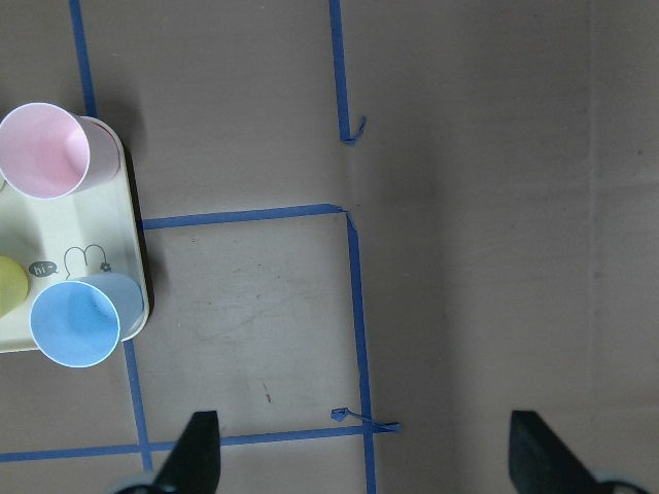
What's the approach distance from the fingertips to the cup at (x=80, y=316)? In the gripper's forward direction, the gap from the tips to the cup at (x=80, y=316) measures 0.296 m.
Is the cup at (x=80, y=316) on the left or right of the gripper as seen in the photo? To line up with the cup at (x=80, y=316), the gripper must shift left.
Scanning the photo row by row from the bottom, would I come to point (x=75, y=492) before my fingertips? Yes.
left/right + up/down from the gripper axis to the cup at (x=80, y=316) The alignment correction needed for the cup at (x=80, y=316) in the gripper frame is 0.258 m left and 0.042 m down.
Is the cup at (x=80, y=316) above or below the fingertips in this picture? In the picture, the cup at (x=80, y=316) is above the fingertips.
